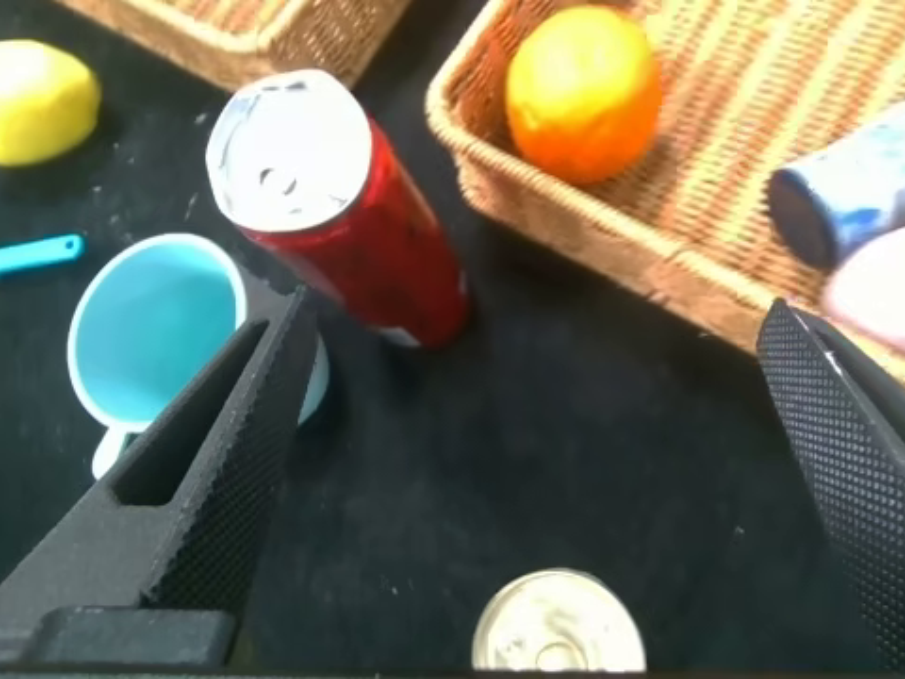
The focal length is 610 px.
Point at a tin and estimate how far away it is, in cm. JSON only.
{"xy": [551, 634], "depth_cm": 23.7}
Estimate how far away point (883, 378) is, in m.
0.10
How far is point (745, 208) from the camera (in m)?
0.30
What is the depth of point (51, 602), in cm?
6.6
